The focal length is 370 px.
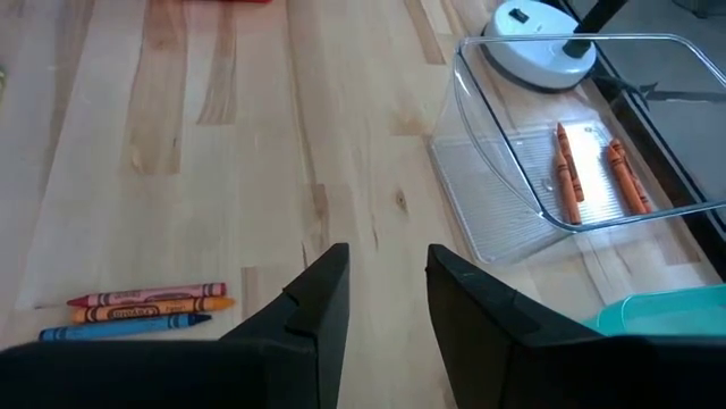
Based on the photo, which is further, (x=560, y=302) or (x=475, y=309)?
(x=560, y=302)

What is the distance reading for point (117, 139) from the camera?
0.945 ft

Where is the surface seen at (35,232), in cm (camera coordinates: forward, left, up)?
(24.3, 21.5, -2.0)

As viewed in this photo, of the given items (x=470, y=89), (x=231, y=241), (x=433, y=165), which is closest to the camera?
(x=470, y=89)

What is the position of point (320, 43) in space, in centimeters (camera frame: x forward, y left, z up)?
(38.6, 4.1, 16.5)

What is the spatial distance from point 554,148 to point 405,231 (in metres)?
0.191

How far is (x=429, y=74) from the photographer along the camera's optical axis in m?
0.390

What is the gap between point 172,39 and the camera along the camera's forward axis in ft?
1.156

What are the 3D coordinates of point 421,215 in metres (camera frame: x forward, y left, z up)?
(0.301, -0.050, -0.011)

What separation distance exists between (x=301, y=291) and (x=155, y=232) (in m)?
0.224

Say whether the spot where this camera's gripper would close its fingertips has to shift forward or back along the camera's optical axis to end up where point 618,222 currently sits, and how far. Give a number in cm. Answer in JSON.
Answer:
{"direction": "forward", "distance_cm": 9.3}

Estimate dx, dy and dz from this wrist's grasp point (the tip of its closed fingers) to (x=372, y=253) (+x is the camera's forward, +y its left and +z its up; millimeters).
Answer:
(168, 1, -20)

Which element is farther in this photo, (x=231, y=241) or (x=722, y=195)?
(x=722, y=195)

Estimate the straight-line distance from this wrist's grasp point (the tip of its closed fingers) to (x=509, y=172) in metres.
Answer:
0.130

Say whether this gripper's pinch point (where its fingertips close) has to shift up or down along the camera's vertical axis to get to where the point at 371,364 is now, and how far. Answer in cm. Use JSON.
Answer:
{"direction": "down", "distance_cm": 8.6}

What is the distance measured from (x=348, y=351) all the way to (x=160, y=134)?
0.223 metres

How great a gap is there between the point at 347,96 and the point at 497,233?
185mm

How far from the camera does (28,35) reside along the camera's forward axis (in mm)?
324

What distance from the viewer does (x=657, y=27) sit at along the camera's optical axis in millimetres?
2314

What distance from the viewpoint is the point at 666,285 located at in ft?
1.011

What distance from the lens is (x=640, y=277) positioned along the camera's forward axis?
1.009 feet

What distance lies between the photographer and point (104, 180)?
0.884ft

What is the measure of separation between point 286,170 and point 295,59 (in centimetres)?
13.4

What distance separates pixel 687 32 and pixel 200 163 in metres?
3.214

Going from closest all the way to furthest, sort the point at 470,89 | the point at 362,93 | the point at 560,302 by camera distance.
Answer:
the point at 470,89, the point at 560,302, the point at 362,93

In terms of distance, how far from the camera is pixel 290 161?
1.003ft

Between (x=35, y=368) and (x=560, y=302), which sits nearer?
(x=35, y=368)
